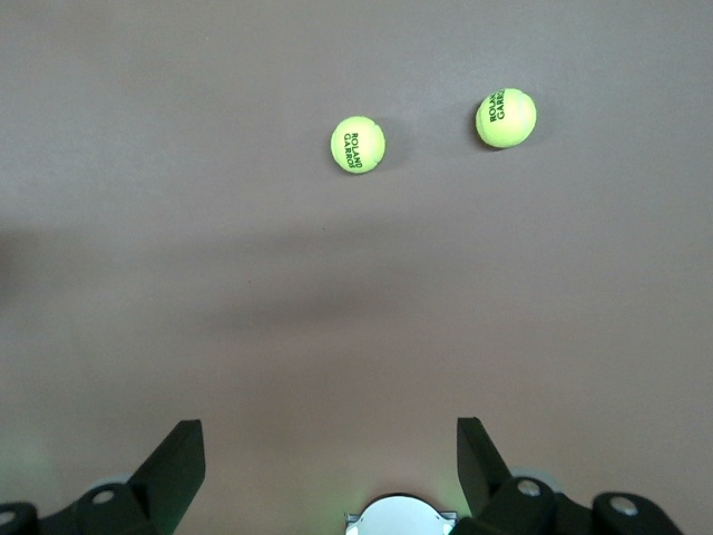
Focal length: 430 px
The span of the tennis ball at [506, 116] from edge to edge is 0.066 meters.
